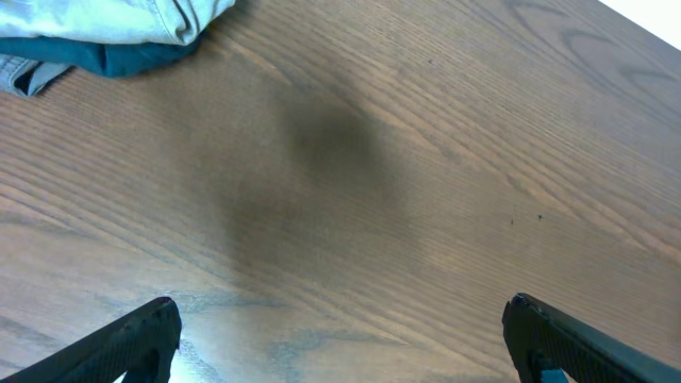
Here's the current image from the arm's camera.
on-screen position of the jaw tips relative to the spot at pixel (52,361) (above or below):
above
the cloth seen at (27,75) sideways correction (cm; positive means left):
22.6
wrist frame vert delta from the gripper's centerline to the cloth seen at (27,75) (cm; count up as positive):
4.0
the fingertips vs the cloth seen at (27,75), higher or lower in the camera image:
lower
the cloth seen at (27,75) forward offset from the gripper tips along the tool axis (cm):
18.5
